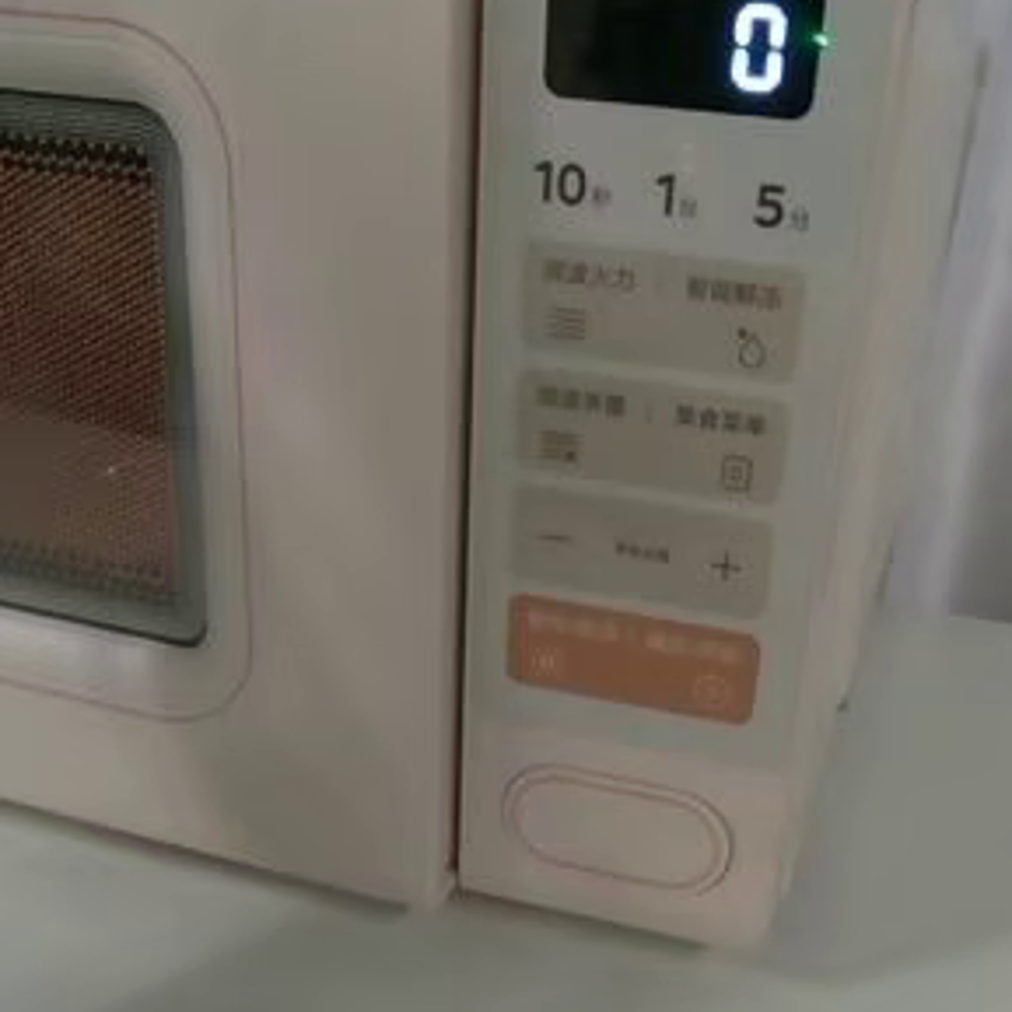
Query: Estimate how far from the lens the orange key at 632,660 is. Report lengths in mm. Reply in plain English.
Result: Along the camera's viewing axis, the orange key at 632,660 is 315 millimeters out.
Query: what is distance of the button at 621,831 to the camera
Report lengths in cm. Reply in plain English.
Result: The button at 621,831 has a depth from the camera of 33.7 centimeters.
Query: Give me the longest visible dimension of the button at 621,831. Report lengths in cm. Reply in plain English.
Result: From one end to the other, the button at 621,831 is roughly 5.8 centimeters.
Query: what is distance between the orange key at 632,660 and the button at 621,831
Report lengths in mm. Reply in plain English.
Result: Measured point to point, the orange key at 632,660 and the button at 621,831 are 47 millimeters apart.
